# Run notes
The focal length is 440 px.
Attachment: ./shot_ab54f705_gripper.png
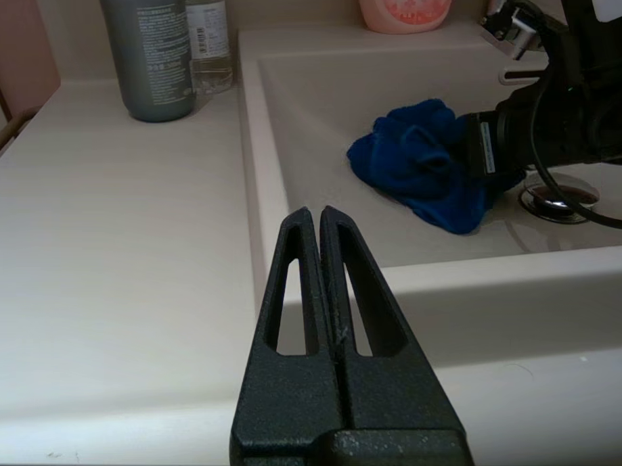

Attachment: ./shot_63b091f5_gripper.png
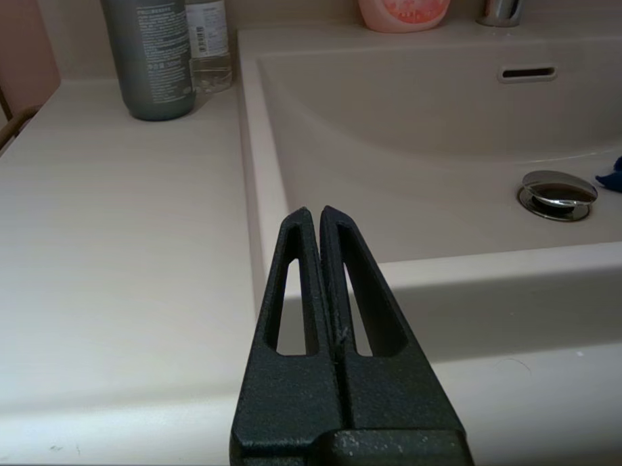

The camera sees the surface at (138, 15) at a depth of 36.5 cm.
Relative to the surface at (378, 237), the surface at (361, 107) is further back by 9.3 cm.
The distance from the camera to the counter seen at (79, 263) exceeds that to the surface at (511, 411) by 6.5 cm.
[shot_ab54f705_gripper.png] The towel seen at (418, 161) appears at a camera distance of 37.4 cm.
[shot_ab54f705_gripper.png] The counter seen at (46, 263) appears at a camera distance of 26.8 cm.
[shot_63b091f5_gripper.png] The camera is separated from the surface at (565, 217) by 43.4 cm.
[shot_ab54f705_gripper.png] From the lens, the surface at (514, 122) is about 33.3 cm away.
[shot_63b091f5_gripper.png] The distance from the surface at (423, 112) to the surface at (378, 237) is 18.2 cm.
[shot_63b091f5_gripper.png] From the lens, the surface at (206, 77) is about 47.7 cm away.
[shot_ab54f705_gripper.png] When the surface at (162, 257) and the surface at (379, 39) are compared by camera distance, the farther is the surface at (379, 39).
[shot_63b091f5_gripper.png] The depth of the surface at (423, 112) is 48.2 cm.
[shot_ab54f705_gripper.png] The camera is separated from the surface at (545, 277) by 19.6 cm.
